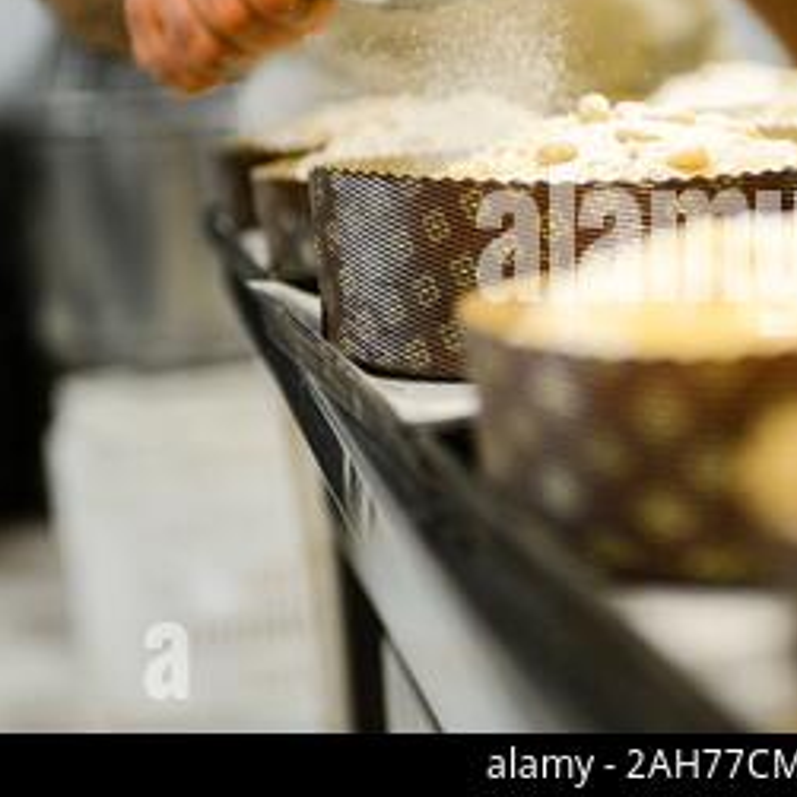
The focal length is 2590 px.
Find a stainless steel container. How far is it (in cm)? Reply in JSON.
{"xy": [125, 230], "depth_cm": 276.3}
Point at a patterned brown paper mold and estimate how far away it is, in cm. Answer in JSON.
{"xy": [471, 239], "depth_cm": 101.0}
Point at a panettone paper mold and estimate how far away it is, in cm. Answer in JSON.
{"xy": [665, 439], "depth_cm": 79.5}
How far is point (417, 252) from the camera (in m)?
1.02
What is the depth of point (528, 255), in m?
1.01
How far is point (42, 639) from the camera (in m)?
2.51
